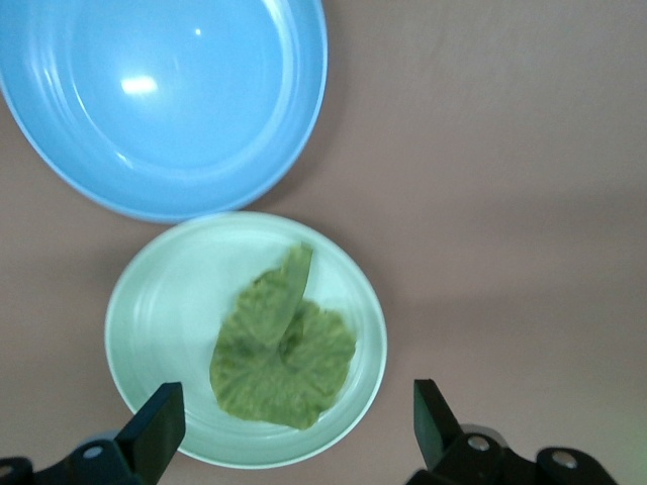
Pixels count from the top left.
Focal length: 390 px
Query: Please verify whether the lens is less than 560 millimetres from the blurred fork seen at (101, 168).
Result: not visible
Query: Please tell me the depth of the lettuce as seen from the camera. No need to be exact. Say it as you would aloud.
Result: two hundred ninety-one millimetres
